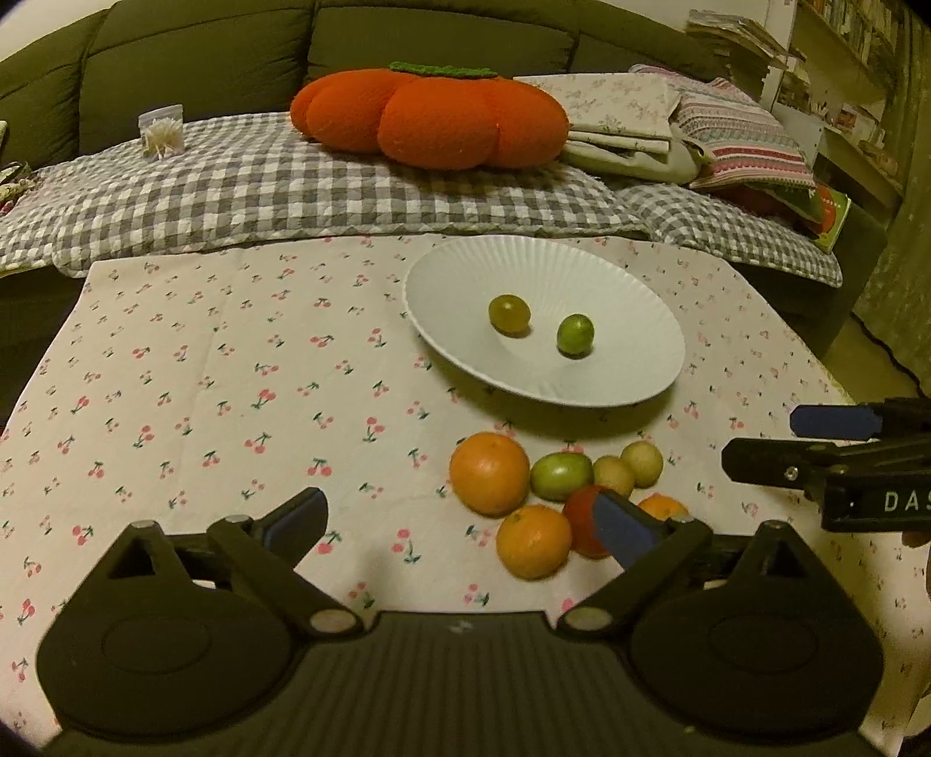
Q1. Does moving the orange fruit seen at x=489, y=469 rightward, as the camera sees it, eat into the gap between it and the small pale yellow oval fruit seen at x=641, y=456?
A1. yes

Q2. Answer false or true: the big orange pumpkin-shaped cushion seen at x=425, y=121 would be the longer one if set beside the orange fruit seen at x=489, y=469.
A2. true

Q3. Pushing the white ribbed plate seen at x=638, y=353 leftward: does that bring it nearer the image centre?
A3. yes

Q4. Should the robot plan a wider path for the big orange pumpkin-shaped cushion seen at x=425, y=121 than for the orange fruit seen at x=489, y=469?
A4. yes

Q5. The small pale yellow oval fruit seen at x=641, y=456 sits toward which compass direction, west or east, if this photo was taken with the camera level and looking north?
A5. east

